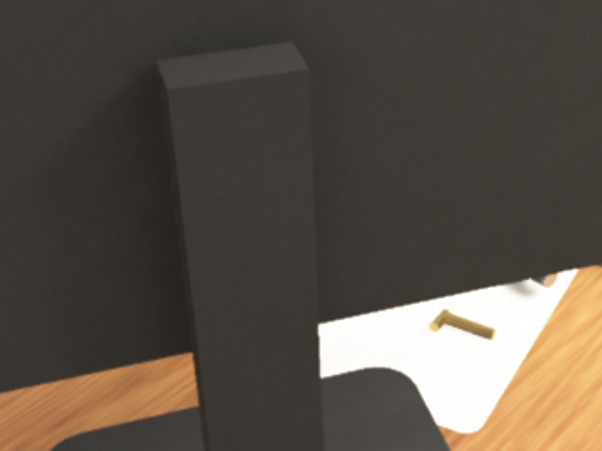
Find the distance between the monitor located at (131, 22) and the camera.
Around 45.3 centimeters
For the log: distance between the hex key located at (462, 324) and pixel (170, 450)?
Around 20.5 centimeters
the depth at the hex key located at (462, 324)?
Around 74.5 centimeters
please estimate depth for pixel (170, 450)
Around 66.3 centimeters
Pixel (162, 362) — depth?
Around 73.9 centimeters
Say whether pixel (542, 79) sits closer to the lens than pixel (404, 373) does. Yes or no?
Yes
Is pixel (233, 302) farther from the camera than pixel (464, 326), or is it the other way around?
Pixel (464, 326)
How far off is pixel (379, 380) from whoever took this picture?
Around 70.0 centimeters
